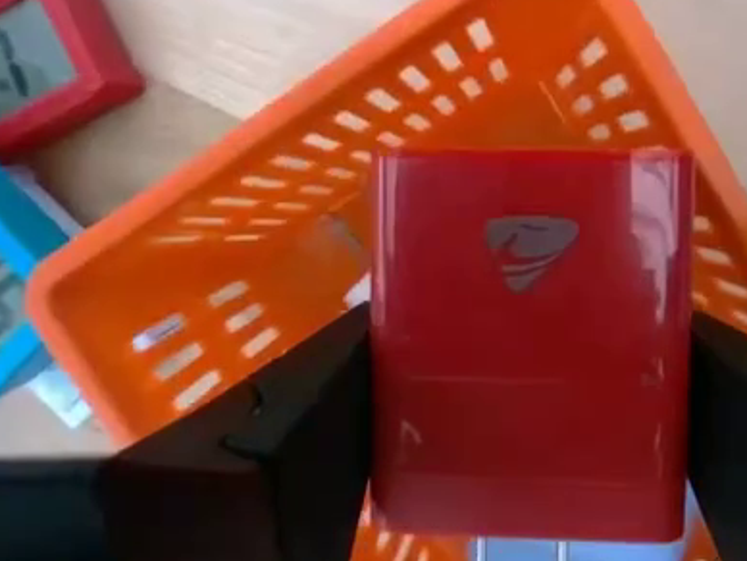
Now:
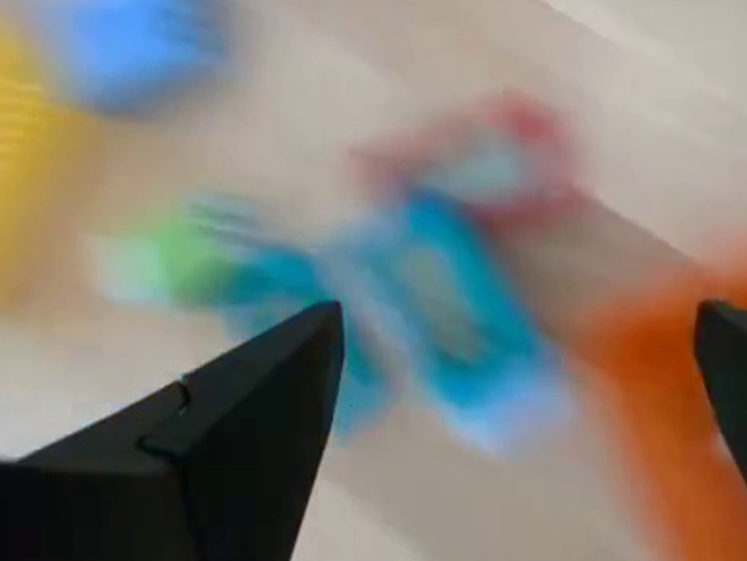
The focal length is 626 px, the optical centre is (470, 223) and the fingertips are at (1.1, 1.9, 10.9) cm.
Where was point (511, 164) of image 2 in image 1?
[29, 54]
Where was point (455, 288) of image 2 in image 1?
out of view
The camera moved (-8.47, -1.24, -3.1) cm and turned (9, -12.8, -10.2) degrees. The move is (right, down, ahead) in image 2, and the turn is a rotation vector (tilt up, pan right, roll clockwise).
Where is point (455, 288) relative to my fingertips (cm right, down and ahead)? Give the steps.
Same point in image 1: out of view, so can't triangulate
Depth ≈ 20.7 cm
Right of the camera = (x - centre x) * depth / focal length = (455 - 470) * 20.7 / 626 = -0.5 cm
Down from the camera = (y - centre y) * depth / focal length = (288 - 223) * 20.7 / 626 = 2.1 cm
Offset = (right, down, depth) - fingertips = (-0.5, 2.1, 20.7) - (1.1, 1.9, 10.9) = (-1.6, 0.2, 9.8) cm
Is that point where the fingertips would close? no
